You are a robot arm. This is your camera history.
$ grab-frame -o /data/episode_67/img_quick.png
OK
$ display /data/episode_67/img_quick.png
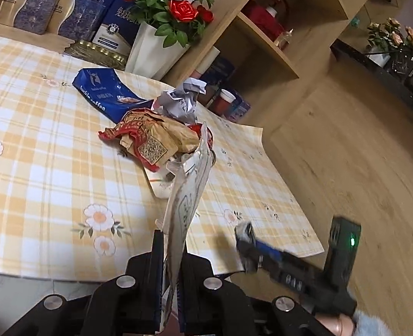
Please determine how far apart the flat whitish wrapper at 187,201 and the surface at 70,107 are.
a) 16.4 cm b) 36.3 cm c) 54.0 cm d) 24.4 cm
b
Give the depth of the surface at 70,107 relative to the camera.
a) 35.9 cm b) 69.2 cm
a
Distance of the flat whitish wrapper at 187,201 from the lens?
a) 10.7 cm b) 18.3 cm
a
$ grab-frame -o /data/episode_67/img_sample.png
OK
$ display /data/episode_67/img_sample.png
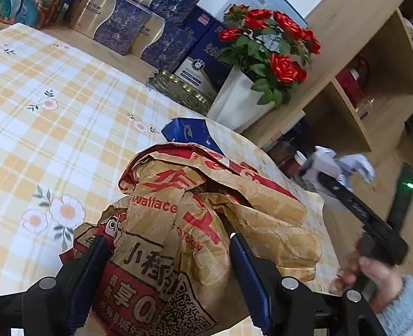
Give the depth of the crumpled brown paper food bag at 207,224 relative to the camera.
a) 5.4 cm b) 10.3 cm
b
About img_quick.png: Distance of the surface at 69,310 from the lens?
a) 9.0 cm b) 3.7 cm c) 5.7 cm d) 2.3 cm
c
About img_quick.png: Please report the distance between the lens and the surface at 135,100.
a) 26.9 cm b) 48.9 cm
b
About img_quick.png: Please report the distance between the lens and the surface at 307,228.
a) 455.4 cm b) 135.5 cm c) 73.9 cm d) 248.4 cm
c
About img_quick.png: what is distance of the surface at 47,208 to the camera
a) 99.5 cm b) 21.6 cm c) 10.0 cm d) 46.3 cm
b
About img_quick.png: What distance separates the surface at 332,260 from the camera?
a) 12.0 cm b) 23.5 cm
b
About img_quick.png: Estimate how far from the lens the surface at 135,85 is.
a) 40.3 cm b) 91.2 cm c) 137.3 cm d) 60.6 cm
d
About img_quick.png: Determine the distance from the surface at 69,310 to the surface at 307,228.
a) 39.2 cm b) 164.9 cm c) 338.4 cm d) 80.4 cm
d
